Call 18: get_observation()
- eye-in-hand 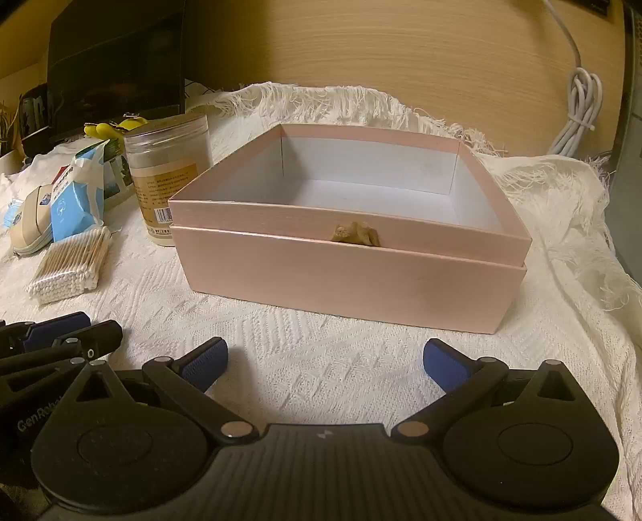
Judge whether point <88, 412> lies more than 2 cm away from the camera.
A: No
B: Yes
B

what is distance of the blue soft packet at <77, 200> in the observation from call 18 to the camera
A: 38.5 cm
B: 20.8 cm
B

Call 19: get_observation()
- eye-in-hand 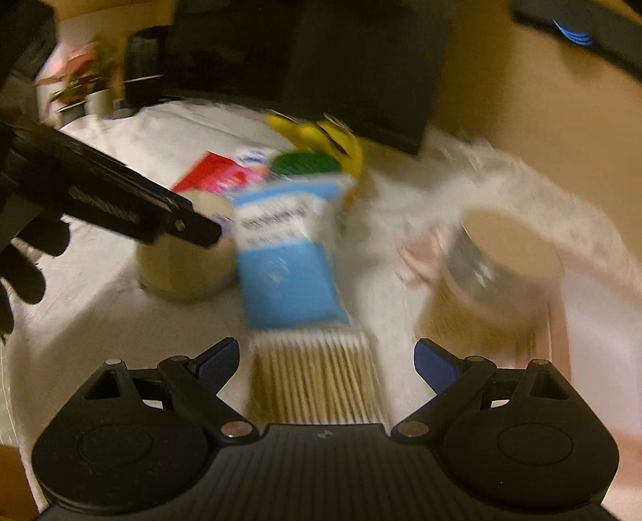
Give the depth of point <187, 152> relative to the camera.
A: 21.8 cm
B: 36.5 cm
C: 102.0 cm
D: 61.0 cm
B

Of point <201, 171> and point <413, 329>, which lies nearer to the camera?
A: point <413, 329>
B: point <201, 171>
A

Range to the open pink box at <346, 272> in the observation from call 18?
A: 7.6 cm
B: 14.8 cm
B

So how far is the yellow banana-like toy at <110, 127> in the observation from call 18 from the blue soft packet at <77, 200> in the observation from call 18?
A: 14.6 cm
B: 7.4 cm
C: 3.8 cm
A

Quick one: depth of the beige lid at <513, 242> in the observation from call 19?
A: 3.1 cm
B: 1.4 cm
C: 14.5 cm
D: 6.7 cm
C

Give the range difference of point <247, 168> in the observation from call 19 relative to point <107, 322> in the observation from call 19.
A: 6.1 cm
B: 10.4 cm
B

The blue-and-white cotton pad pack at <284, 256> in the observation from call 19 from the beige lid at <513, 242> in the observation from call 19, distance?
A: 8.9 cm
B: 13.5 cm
B

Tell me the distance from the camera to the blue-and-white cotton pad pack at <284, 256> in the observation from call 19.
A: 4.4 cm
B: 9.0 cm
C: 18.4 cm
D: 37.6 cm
C

